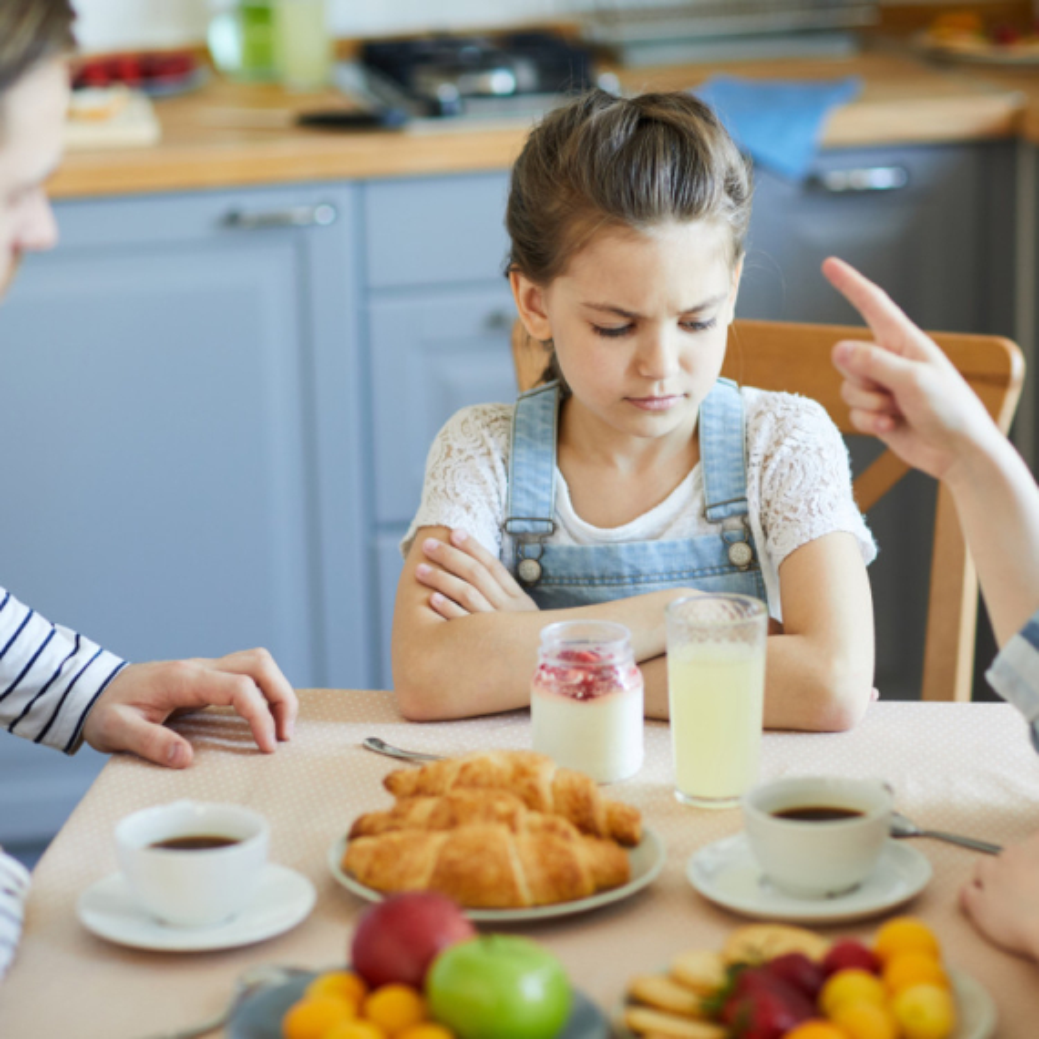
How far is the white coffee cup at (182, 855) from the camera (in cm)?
149.0
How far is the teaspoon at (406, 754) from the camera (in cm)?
179.8
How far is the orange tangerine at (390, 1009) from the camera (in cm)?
132.7
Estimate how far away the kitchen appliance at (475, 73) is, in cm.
373.4
